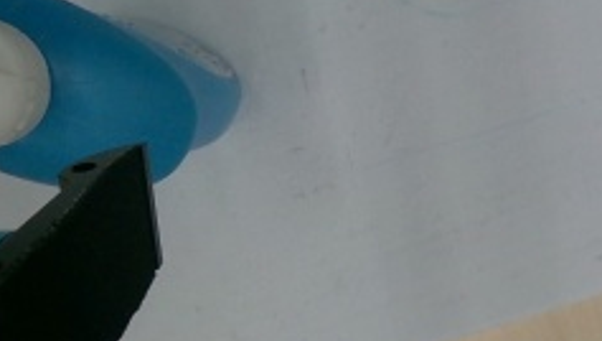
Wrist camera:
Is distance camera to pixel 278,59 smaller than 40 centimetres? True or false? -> True.
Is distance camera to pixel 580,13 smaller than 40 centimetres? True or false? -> True.
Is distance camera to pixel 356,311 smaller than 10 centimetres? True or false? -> False.
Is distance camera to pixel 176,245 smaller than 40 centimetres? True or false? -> True.
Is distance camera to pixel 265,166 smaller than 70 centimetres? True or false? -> True.
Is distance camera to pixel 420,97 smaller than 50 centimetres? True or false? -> True.
